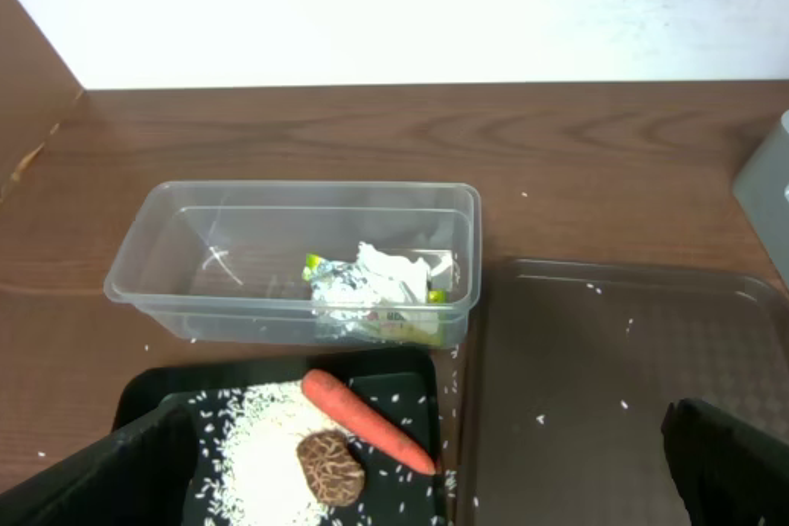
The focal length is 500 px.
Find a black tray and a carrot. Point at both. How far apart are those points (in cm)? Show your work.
Black tray: pixel (389, 372), depth ≈ 45.6 cm
Carrot: pixel (328, 394), depth ≈ 42.2 cm
Difference in the image plane ≈ 5.0 cm
Depth difference = 45.6 - 42.2 = 3.4 cm
Total distance = √(difference in the image plane² + depth difference²) = √(5.0² + 3.4²) = 6.0 cm
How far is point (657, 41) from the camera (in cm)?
63.2
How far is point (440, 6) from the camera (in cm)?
61.0
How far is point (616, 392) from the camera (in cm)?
43.7
